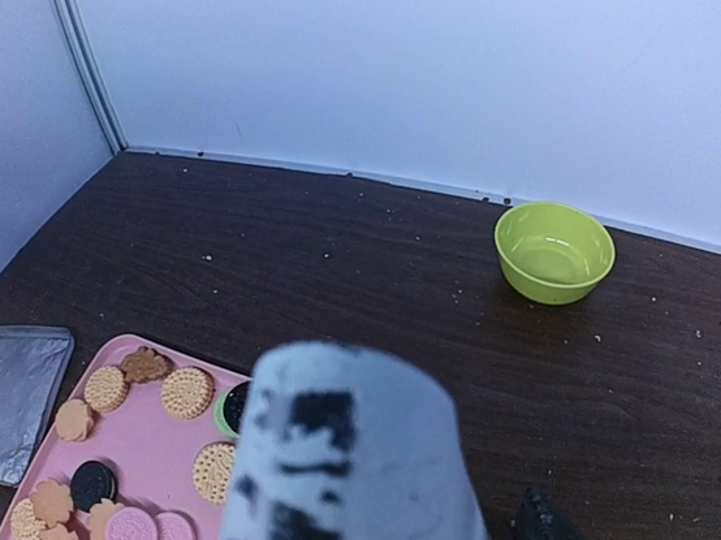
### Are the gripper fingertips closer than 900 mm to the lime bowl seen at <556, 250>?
Yes

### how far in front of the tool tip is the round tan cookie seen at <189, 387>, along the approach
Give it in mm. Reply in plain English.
Along where the gripper points, the separation between its tips and the round tan cookie seen at <189, 387> is 203 mm.

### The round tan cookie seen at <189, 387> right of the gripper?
No

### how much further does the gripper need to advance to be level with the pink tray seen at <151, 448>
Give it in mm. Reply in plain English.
In the gripper's forward direction, the gap from the tips to the pink tray seen at <151, 448> measures 156 mm.

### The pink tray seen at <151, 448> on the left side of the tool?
Yes

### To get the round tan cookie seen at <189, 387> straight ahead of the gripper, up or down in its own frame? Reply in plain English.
In gripper coordinates, the vertical direction toward the round tan cookie seen at <189, 387> is down.

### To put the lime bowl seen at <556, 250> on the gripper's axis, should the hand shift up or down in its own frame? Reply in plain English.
To aim directly at the lime bowl seen at <556, 250>, the end effector must shift, in its own frame, down.

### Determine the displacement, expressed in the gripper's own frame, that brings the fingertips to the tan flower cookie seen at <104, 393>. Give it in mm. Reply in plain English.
Using the gripper's own axes, the move from the fingertips to the tan flower cookie seen at <104, 393> is 284 mm left, 144 mm down and 189 mm forward.

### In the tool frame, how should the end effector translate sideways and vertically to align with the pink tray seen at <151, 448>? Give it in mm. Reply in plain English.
Aligning the claw with the pink tray seen at <151, 448> in the tool frame takes 220 mm left and 168 mm down.

